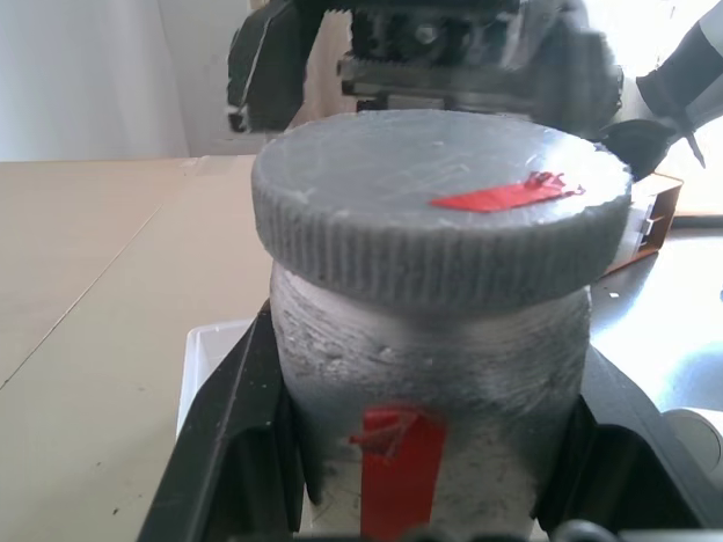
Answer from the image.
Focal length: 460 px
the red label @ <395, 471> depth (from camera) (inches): 2.4
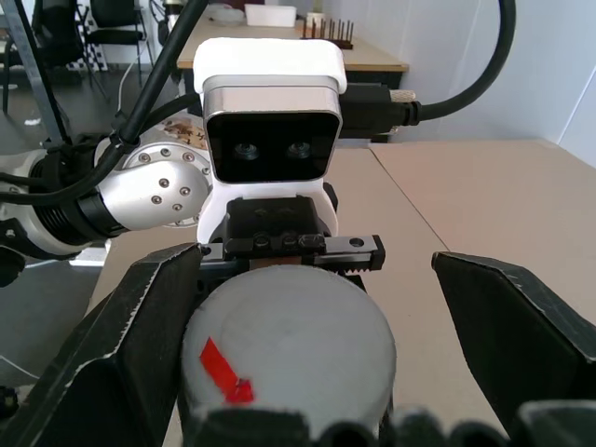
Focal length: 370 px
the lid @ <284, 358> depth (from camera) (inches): 2.9
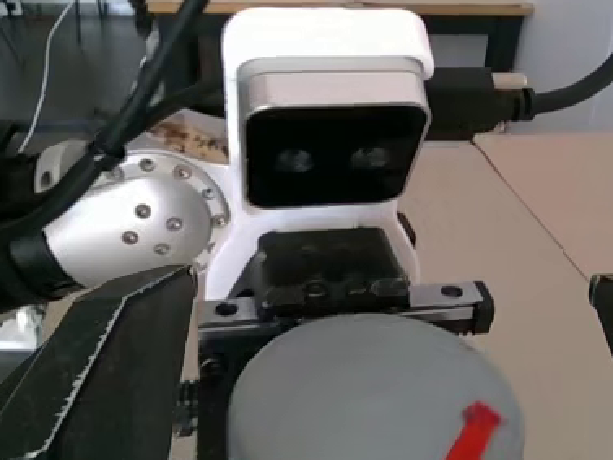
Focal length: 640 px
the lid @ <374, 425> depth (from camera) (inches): 3.5
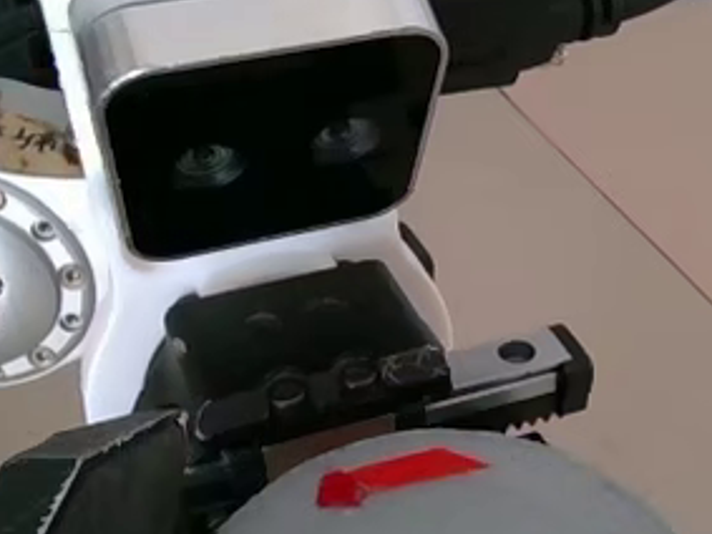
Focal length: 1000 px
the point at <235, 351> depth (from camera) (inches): 5.3
